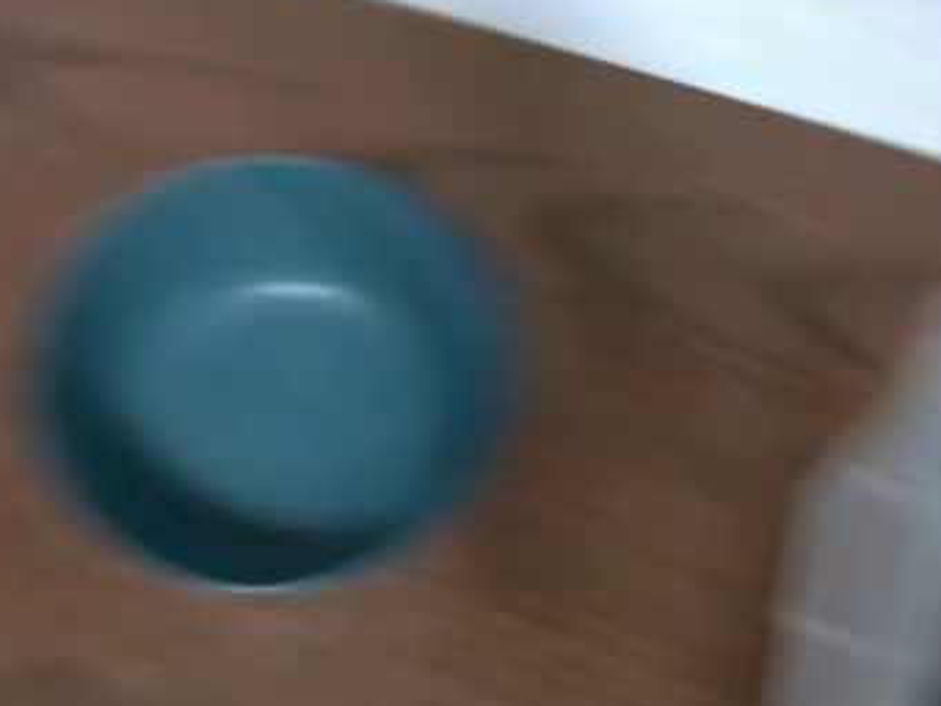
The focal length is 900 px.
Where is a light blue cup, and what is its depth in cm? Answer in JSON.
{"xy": [271, 368], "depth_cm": 38.1}
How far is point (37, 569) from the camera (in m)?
0.346
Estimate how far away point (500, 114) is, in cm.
43.6
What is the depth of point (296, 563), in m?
0.346
